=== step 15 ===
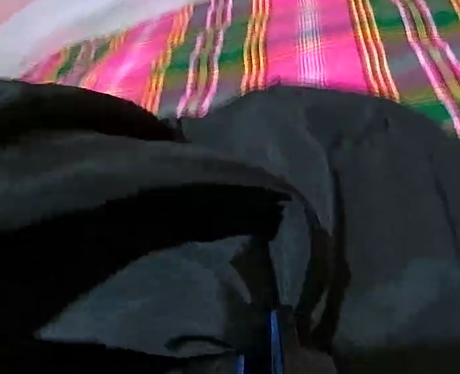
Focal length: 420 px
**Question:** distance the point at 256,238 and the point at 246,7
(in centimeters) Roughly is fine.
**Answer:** 55 cm

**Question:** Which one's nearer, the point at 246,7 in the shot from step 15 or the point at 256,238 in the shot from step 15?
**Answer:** the point at 256,238 in the shot from step 15

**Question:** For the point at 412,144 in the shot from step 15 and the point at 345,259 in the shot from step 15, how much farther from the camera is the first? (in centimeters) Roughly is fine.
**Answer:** 4 cm

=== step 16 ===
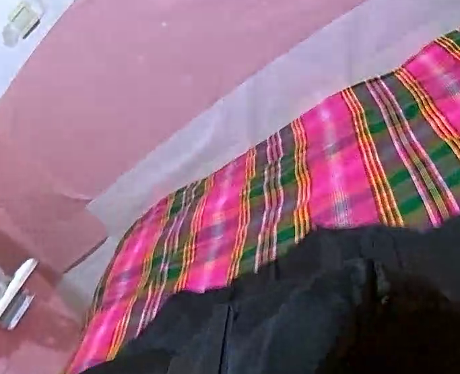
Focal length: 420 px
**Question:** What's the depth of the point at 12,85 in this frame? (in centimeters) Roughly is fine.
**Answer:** 112 cm

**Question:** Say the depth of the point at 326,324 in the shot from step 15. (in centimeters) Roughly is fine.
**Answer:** 15 cm

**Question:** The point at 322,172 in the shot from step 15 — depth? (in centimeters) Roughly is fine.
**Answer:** 19 cm

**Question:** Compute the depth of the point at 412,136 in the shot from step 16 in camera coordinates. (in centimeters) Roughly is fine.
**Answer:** 65 cm

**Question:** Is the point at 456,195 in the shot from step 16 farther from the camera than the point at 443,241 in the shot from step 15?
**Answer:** yes

